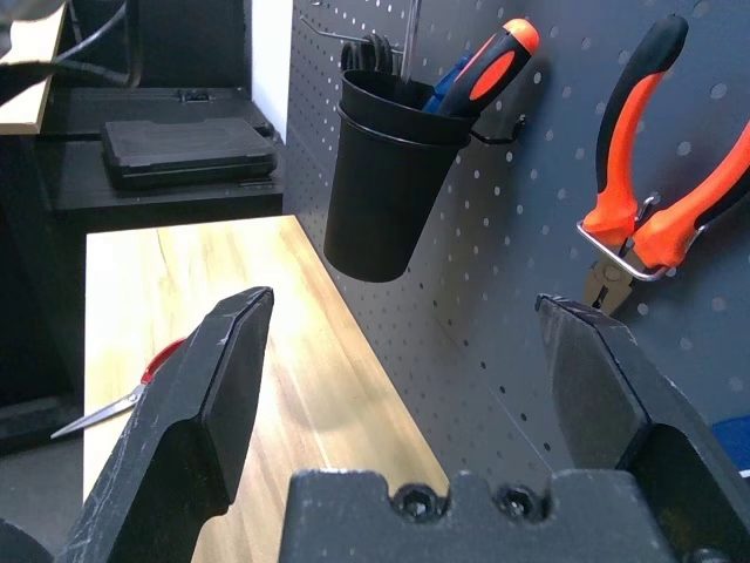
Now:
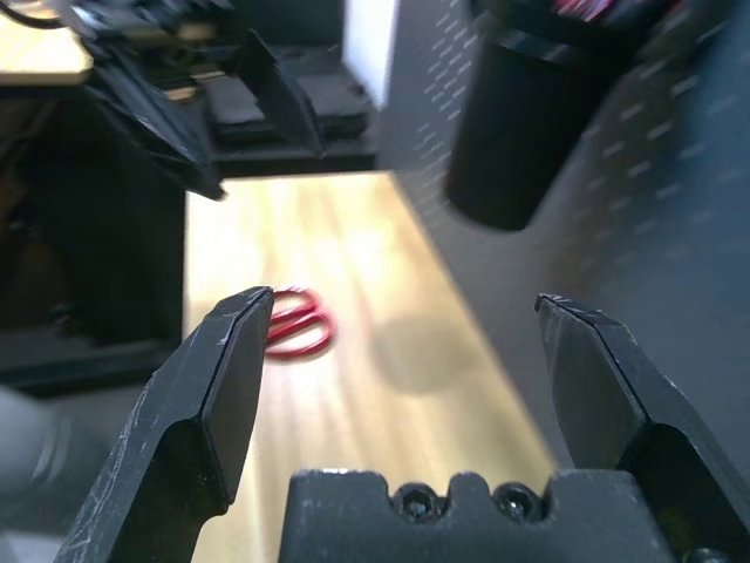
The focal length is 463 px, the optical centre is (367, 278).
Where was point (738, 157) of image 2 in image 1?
[552, 215]
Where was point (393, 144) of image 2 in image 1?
[296, 188]
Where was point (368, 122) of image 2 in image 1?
[276, 162]
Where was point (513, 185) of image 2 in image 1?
[382, 241]
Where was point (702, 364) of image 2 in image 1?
[546, 384]
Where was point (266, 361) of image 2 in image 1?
hidden
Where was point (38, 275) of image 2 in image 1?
out of view
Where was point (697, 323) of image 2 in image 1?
[540, 349]
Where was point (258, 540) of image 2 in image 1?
out of view
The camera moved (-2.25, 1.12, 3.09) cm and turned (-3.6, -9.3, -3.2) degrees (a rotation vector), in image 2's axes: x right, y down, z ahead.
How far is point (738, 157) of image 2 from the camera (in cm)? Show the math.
Match in image 1: (552, 215)
Lens distortion: small
Without the rotation = (552, 215) rotated by (3.6, 9.3, 3.2) degrees = (653, 192)
Disparity in x = 653 - 738 = -85 px
Pixels from centre = 653 - 367 = 286 px
Depth = (focal length × move right - pixels from centre × move ahead) / disparity = (463 × (-2.25) - 286 × 3.09) / (-85) = (-1041.75 - 883.74) / (-85) = -1925.49 / (-85) = 22.7 cm
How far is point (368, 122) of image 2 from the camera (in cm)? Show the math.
Match in image 1: (276, 162)
Lens distortion: small
Without the rotation = (276, 162) rotated by (3.6, 9.3, 3.2) degrees = (359, 130)
Disparity in x = 359 - 368 = -9 px, too small to triangulate
Depth by eye ≈ 105.4 cm
